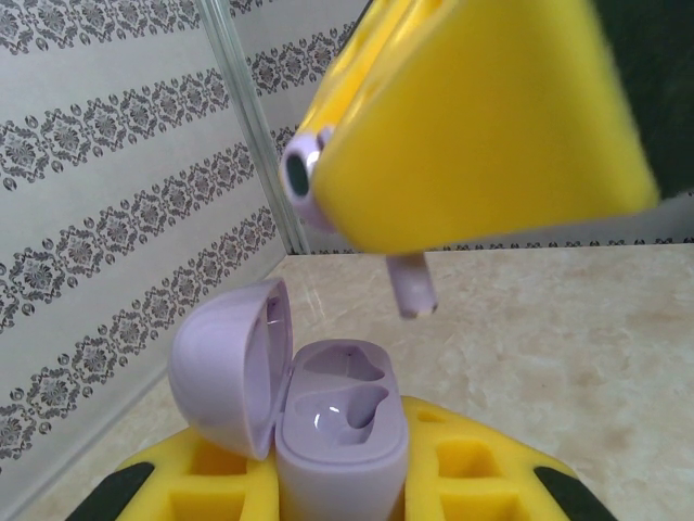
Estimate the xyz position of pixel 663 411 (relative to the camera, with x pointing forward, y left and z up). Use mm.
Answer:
(361, -277, -126)

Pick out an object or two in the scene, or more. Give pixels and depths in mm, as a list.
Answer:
- purple earbud (411, 287): 66 mm
- open purple charging case (341, 434): 69 mm

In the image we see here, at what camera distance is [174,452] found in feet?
0.212

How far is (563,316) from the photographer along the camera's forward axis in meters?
0.497

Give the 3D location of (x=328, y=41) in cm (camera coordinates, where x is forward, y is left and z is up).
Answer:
(68.8, 1.9, 36.0)

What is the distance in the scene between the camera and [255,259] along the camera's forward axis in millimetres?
845

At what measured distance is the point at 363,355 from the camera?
88 mm

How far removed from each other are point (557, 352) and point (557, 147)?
0.467 meters

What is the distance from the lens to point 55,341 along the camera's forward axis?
52.4cm

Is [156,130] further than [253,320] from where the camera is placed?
Yes

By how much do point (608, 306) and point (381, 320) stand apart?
275 mm

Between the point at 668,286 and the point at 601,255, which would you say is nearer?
the point at 668,286

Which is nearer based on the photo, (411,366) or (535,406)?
(535,406)

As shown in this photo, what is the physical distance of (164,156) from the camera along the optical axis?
0.666 metres

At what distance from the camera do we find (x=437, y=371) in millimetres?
476

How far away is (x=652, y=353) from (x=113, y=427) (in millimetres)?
626

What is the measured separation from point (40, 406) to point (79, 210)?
0.810 ft

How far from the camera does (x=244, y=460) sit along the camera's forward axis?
0.219ft
